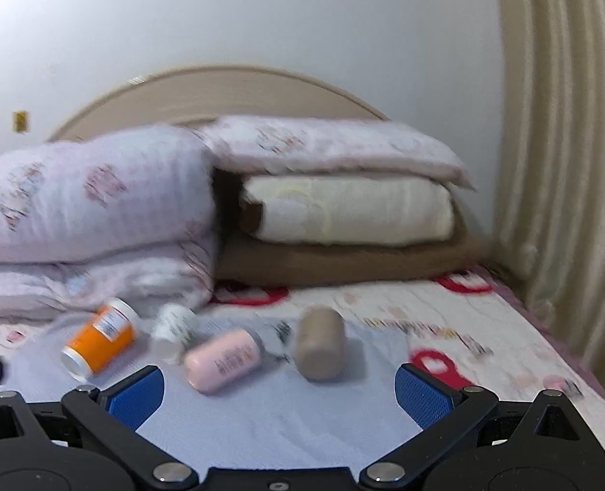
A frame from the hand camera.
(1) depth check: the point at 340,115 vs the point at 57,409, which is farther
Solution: the point at 340,115
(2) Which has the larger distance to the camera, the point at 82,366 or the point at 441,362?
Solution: the point at 441,362
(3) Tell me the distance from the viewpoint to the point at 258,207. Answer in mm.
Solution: 754 millimetres
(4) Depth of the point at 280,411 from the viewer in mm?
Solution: 449 millimetres
